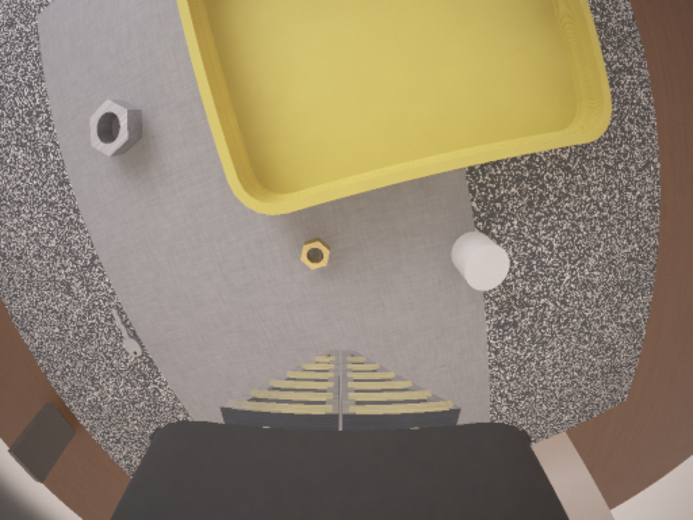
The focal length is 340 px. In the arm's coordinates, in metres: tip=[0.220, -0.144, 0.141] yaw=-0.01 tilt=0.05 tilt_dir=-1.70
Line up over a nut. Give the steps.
Nut: pixel (310, 259)
Spot straight below the gripper: (342, 269)
Gap right in the picture ≈ -0.019 m
Gap up in the picture ≈ 0.008 m
Picture right, in the arm's axes = (cos(yaw), sin(yaw)) = (cos(-0.01), sin(-0.01)) = (1.000, -0.010)
Picture up, in the arm's axes = (-sin(yaw), cos(yaw)) = (0.010, 1.000)
Move = gap right * picture right + gap up * picture up = -0.019 * (1.000, -0.010) + 0.008 * (0.010, 1.000) = (-0.019, 0.008) m
New position = tip + move = (0.220, -0.144) + (-0.019, 0.008) = (0.201, -0.136) m
Length of the move = sqrt((-0.019)^2 + 0.008^2) = 0.021 m
Lined up before the move (within 0.02 m)? 0.021 >= 0.02, so no
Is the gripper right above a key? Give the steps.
Key: pixel (129, 340)
Spot straight below the gripper: (342, 269)
Gap right in the picture ≈ -0.176 m
Gap up in the picture ≈ -0.065 m
Picture right, in the arm's axes = (cos(yaw), sin(yaw)) = (cos(-0.01), sin(-0.01)) = (1.000, -0.010)
Picture up, in the arm's axes = (-sin(yaw), cos(yaw)) = (0.010, 1.000)
Move = gap right * picture right + gap up * picture up = -0.176 * (1.000, -0.010) + (-0.065) * (0.010, 1.000) = (-0.177, -0.063) m
New position = tip + move = (0.220, -0.144) + (-0.177, -0.063) = (0.043, -0.207) m
Length of the move = sqrt((-0.177)^2 + (-0.063)^2) = 0.188 m
Lined up (within 0.02 m)? 0.188 >= 0.02, so no
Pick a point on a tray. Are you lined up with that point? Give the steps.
Tray: pixel (387, 90)
Spot straight below the gripper: (342, 269)
Gap right in the picture ≈ 0.025 m
Gap up in the picture ≈ 0.109 m
Picture right, in the arm's axes = (cos(yaw), sin(yaw)) = (cos(-0.01), sin(-0.01)) = (1.000, -0.010)
Picture up, in the arm's axes = (-sin(yaw), cos(yaw)) = (0.010, 1.000)
Move = gap right * picture right + gap up * picture up = 0.025 * (1.000, -0.010) + 0.109 * (0.010, 1.000) = (0.026, 0.109) m
New position = tip + move = (0.220, -0.144) + (0.026, 0.109) = (0.246, -0.035) m
Length of the move = sqrt(0.026^2 + 0.109^2) = 0.112 m
Lined up (within 0.02 m)? 0.112 >= 0.02, so no
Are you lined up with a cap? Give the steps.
Cap: pixel (479, 260)
Spot straight below the gripper: (342, 269)
Gap right in the picture ≈ 0.079 m
Gap up in the picture ≈ 0.017 m
Picture right, in the arm's axes = (cos(yaw), sin(yaw)) = (cos(-0.01), sin(-0.01)) = (1.000, -0.010)
Picture up, in the arm's axes = (-sin(yaw), cos(yaw)) = (0.010, 1.000)
Move = gap right * picture right + gap up * picture up = 0.079 * (1.000, -0.010) + 0.017 * (0.010, 1.000) = (0.079, 0.016) m
New position = tip + move = (0.220, -0.144) + (0.079, 0.016) = (0.299, -0.128) m
Length of the move = sqrt(0.079^2 + 0.016^2) = 0.081 m
Lined up (within 0.02 m)? 0.081 >= 0.02, so no
